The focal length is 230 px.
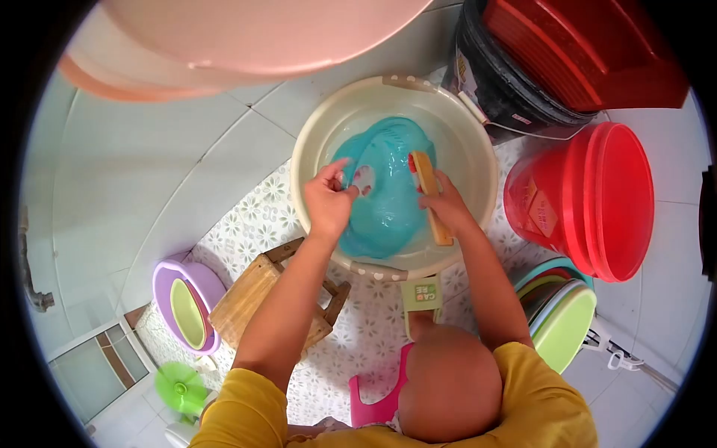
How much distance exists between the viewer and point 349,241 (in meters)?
0.389

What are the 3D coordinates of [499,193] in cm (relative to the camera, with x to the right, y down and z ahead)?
(38.6, -9.2, 59.8)

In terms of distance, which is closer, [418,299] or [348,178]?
[348,178]

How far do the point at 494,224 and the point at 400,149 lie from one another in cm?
35.4

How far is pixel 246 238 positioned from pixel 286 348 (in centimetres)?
51.3

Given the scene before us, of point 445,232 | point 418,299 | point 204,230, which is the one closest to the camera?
point 445,232

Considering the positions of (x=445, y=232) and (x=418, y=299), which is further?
(x=418, y=299)

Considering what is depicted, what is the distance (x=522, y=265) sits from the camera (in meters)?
0.617

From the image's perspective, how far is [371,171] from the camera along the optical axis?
549 millimetres

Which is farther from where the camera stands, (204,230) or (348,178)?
(204,230)

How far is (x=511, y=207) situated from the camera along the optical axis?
548 millimetres

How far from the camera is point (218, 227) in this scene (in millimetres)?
656

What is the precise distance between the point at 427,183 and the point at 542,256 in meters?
0.496

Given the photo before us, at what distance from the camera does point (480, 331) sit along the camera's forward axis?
0.315 meters

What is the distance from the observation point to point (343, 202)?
314 millimetres

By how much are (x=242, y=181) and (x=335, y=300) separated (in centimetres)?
46.4

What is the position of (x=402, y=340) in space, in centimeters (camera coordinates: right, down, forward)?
(10.1, 36.5, 65.0)

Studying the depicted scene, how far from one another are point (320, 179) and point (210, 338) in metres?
0.661

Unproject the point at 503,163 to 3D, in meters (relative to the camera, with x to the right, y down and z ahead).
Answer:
(0.396, -0.181, 0.578)

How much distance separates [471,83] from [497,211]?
0.390 meters

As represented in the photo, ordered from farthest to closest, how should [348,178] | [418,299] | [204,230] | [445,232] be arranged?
[204,230] → [418,299] → [445,232] → [348,178]

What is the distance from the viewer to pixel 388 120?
363 mm

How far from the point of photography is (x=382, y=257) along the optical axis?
46.8cm
